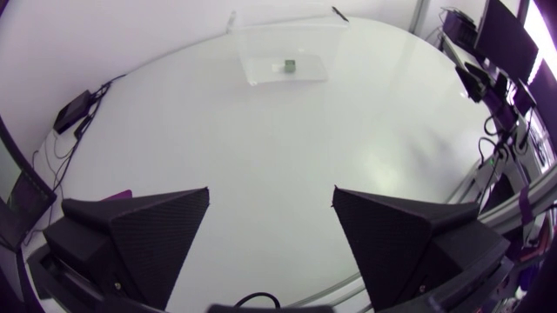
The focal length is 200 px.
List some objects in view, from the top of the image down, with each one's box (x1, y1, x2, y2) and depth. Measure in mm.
- clear plastic bin: [228, 1, 349, 85], 405 mm
- green cube: [285, 60, 296, 73], 483 mm
- magenta object: [102, 190, 132, 201], 355 mm

